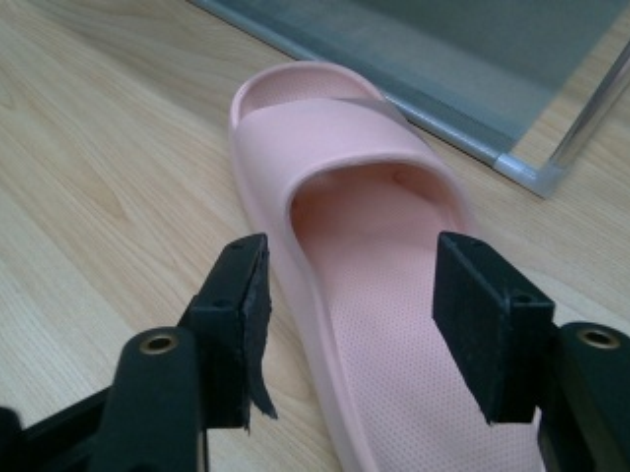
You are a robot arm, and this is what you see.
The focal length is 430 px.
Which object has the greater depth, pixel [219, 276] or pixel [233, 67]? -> I'd go with pixel [233, 67].
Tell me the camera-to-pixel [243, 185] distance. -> I'd say 9.2 in.
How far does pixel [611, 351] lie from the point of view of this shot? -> The depth is 2.5 in.
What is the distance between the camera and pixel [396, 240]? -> Somewhere near 8.5 in.
